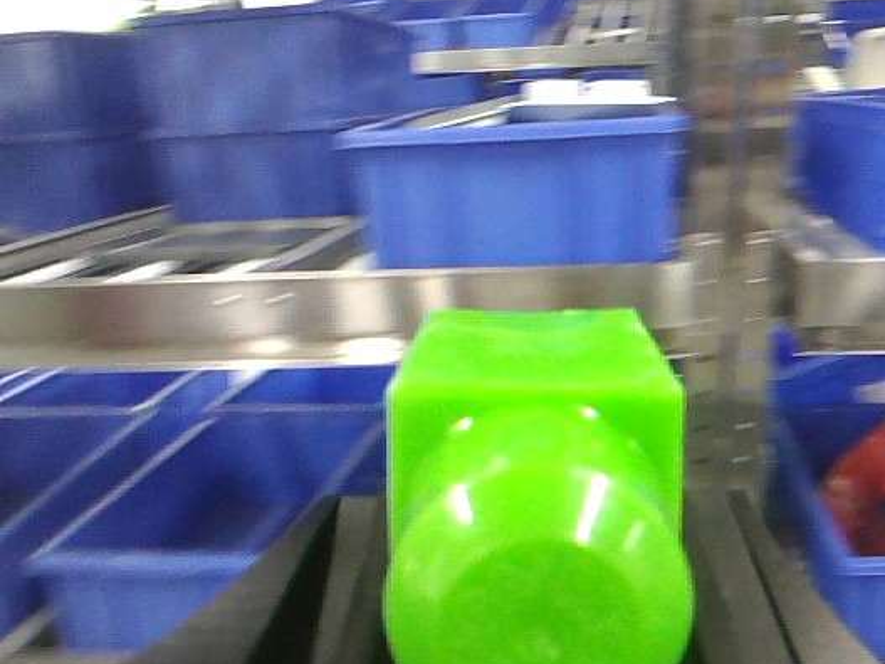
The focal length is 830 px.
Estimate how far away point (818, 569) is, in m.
1.080
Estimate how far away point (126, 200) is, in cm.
157.7
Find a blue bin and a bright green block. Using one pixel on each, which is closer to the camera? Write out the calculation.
Blue bin: at (534, 194), depth: about 87.1 cm
Bright green block: at (539, 606), depth: about 8.8 cm
Depths: 8.8 < 87.1
Closer: bright green block
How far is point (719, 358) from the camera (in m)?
0.806
